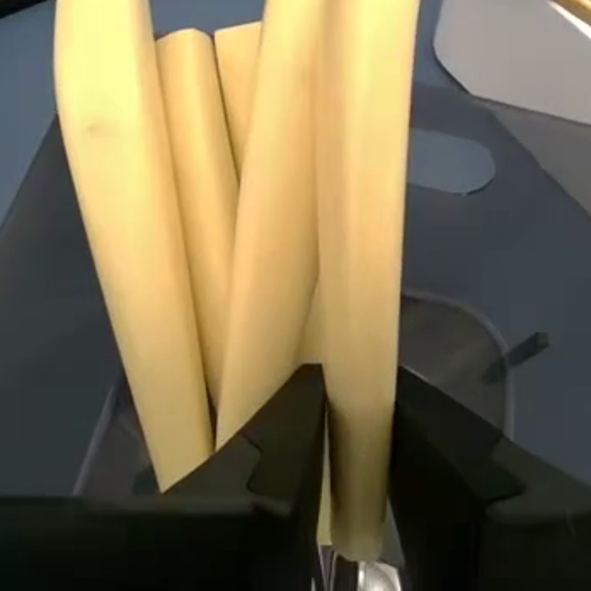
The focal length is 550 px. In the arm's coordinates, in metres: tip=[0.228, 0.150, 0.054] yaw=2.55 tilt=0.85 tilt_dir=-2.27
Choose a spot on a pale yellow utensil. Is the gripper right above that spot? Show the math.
Pale yellow utensil: pixel (363, 234)
Where the gripper would land: (347, 386)
Error right in the picture: about -0.006 m (measured parallel to the ground, though from here the point appears right of the landing spot)
Error up in the picture: about 0.008 m
Picture right, in the arm's axes = (cos(yaw), sin(yaw)) = (cos(2.55), sin(2.55)) = (-0.830, 0.558)
Picture up, in the arm's axes = (-sin(yaw), cos(yaw)) = (-0.558, -0.830)
Move = error right * picture right + error up * picture up = -0.006 * (-0.830, 0.558) + 0.008 * (-0.558, -0.830) = (0.001, -0.010) m
New position = tip + move = (0.228, 0.150) + (0.001, -0.010) = (0.229, 0.140) m
Length of the move = sqrt(0.001^2 + (-0.010)^2) = 0.010 m
Lined up (within 0.02 m)? 0.010 < 0.02, so yes
